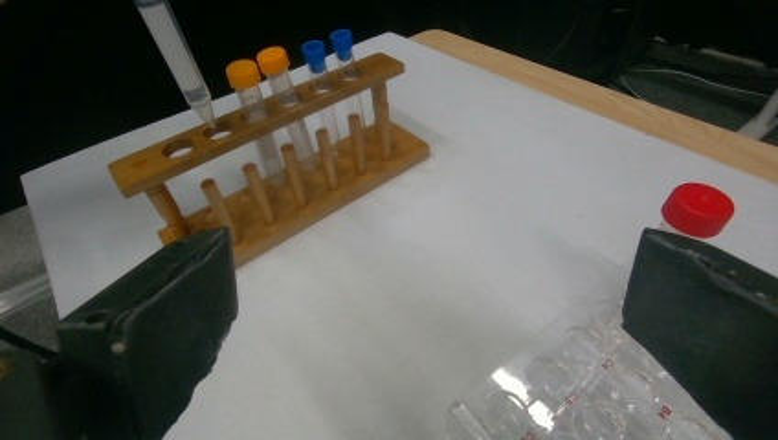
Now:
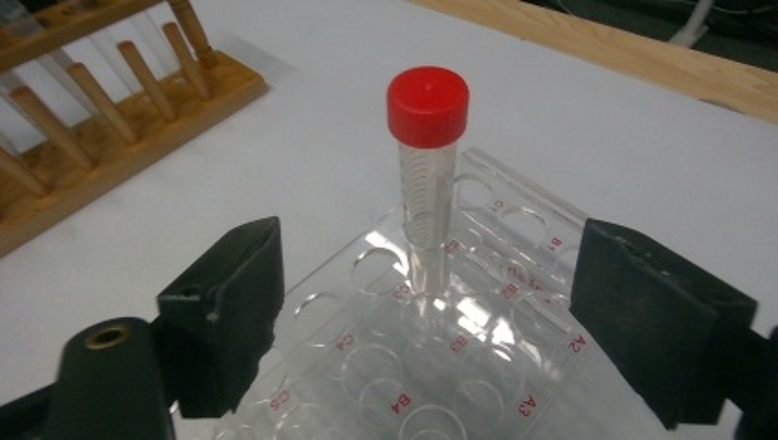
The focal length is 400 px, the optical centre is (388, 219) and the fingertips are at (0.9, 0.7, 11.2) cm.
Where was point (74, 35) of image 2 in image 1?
[318, 108]
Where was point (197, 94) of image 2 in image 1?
[380, 155]
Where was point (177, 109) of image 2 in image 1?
[366, 165]
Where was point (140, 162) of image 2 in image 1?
[336, 204]
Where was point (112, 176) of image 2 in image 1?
[317, 214]
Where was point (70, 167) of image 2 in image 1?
[287, 204]
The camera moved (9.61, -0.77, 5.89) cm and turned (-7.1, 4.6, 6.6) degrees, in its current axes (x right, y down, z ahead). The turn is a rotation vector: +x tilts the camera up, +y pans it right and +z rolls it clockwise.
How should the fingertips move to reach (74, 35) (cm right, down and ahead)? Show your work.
Match in image 1: (318, 108)
Lens distortion: small
Without the rotation = (318, 108) rotated by (7.1, -4.6, -6.6) degrees = (264, 61)
Parallax in x = 264 - 74 = 190 px
Pixels from centre = 264 - 388 = -124 px
Depth = (focal length × move right - pixels from centre × move ahead) / parallax = (400 × 9.61 - (-124) × 5.89) / 190 = (3844 - (-730.36)) / 190 = 4574.36 / 190 = 24.1 cm
Right of the camera ≈ -19.1 cm
Down from the camera ≈ -11.2 cm
From the fingertips = (right, down, depth) - fingertips = (-19.1, -11.2, 24.1) - (0.9, 0.7, 11.2) = (-20.0, -11.9, 12.9) cm
Between the fingers? no
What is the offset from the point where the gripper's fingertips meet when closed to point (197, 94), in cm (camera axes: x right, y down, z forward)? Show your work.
Match in image 1: (380, 155)
Lens distortion: small
Without the rotation = (380, 155) rotated by (7.1, -4.6, -6.6) degrees = (337, 106)
Parallax in x = 337 - 197 = 140 px
Pixels from centre = 337 - 388 = -51 px
Depth = (focal length × move right - pixels from centre × move ahead) / parallax = (400 × 9.61 - (-51) × 5.89) / 140 = (3844 - (-300.39)) / 140 = 4144.39 / 140 = 29.6 cm
Right of the camera ≈ -14.3 cm
Down from the camera ≈ -9.3 cm
From the fingertips = (right, down, depth) - fingertips = (-14.3, -9.3, 29.6) - (0.9, 0.7, 11.2) = (-15.2, -10.0, 18.4) cm
Between the fingers? no
